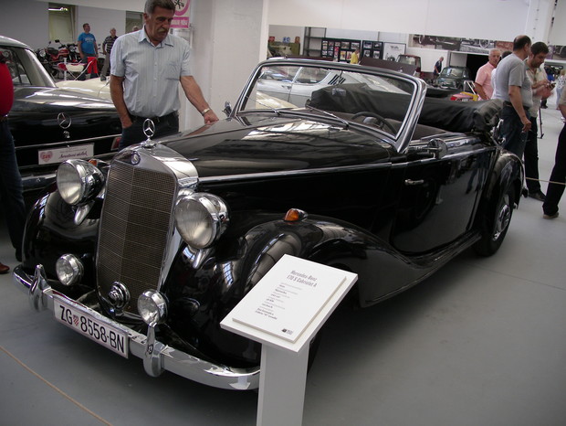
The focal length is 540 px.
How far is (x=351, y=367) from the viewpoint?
9.45 ft

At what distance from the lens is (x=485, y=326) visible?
349 cm

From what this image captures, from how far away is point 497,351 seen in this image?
3.19m

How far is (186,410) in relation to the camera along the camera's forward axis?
2.42 m

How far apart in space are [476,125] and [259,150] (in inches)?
91.6

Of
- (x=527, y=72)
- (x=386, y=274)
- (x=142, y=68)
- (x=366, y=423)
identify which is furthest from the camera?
(x=527, y=72)

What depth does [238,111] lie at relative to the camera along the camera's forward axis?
3805 mm

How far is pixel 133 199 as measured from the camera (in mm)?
2549

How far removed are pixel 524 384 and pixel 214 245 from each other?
1.82m

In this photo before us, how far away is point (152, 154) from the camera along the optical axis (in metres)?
2.55

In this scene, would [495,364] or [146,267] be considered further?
[495,364]

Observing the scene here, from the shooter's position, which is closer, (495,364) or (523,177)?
(495,364)

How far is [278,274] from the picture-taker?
1842 millimetres

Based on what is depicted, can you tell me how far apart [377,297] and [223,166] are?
1.05 meters

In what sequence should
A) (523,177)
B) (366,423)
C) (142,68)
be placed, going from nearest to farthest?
(366,423)
(142,68)
(523,177)

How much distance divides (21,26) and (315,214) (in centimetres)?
1906

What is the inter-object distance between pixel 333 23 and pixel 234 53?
3.30 m

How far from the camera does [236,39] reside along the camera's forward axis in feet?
21.8

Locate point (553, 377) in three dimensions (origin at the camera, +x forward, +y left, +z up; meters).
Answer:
(2.96, -1.48, -0.89)

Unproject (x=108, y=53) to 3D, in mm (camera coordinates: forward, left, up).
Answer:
(14258, 4589, 4182)

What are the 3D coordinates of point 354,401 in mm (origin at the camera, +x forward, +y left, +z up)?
(2586, -341, -898)

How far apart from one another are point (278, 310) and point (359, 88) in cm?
229

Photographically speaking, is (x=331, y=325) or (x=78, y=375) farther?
(x=331, y=325)
